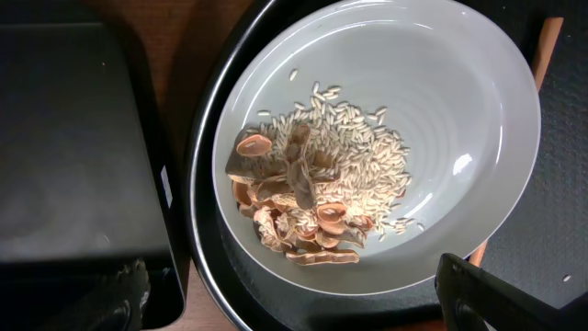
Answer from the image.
Find the depth of point (415, 254).
roughly 22 centimeters
Which has more distance from the camera: point (223, 39) or point (557, 138)?
point (557, 138)
I need the actual distance from point (223, 39) to point (349, 242), not the on-screen one.
roughly 14 centimeters
What's the camera's distance to point (349, 242)?
roughly 20 centimeters
How far is point (560, 279) from me, looking through this camera?
roughly 24 centimeters
Between point (473, 73) and point (560, 279), what's the distance?
roughly 20 centimeters
How far away does point (473, 73) sit from the point where this was shot?
roughly 17 centimeters
